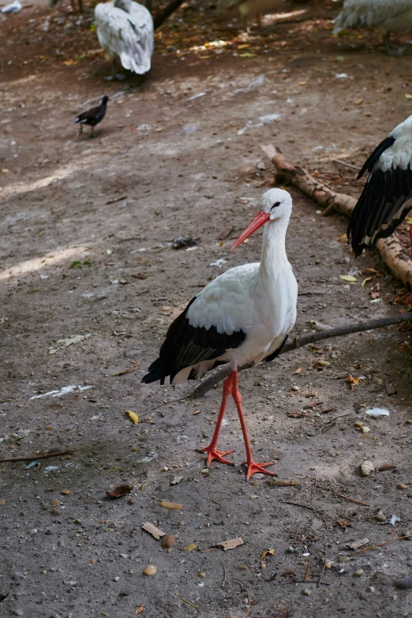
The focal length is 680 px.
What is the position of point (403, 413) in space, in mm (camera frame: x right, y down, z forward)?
(1235, 656, 4270)

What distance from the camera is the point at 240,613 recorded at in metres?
3.08

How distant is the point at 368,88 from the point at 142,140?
337 centimetres

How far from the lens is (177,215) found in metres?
7.21

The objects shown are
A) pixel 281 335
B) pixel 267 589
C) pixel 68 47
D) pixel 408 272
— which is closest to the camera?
pixel 267 589

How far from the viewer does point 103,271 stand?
252 inches

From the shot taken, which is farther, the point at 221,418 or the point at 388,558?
the point at 221,418

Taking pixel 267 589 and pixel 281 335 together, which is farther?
pixel 281 335

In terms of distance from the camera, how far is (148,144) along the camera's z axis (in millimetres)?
9219

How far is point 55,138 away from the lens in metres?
10.0

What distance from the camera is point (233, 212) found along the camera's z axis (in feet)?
23.1

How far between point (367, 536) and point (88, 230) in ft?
15.6

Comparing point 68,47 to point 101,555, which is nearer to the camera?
point 101,555

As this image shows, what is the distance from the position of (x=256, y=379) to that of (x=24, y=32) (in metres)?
12.7

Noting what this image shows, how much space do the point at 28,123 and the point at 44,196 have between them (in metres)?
3.01

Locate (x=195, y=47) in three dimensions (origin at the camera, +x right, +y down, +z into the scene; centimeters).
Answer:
(-19, -473, 1237)

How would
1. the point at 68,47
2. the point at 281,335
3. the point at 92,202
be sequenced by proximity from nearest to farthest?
1. the point at 281,335
2. the point at 92,202
3. the point at 68,47

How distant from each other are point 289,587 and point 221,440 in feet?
4.09

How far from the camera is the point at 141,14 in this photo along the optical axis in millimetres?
11867

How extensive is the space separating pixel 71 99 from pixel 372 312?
782 centimetres

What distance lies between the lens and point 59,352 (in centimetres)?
527

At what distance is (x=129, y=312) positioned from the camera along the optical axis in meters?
5.66

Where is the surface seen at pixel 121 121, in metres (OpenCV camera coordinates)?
(-1.27, -2.79, 10.20)
